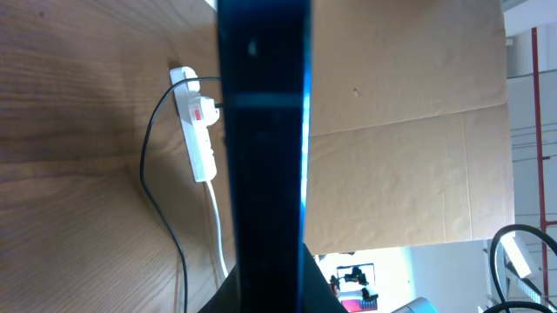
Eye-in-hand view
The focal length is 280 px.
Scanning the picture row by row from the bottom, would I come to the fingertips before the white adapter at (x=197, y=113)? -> yes
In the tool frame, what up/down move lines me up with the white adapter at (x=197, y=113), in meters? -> down 0.074
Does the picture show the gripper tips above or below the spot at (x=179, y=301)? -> above
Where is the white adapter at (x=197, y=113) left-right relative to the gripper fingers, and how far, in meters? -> left 0.142
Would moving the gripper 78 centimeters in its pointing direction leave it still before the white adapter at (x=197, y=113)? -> no
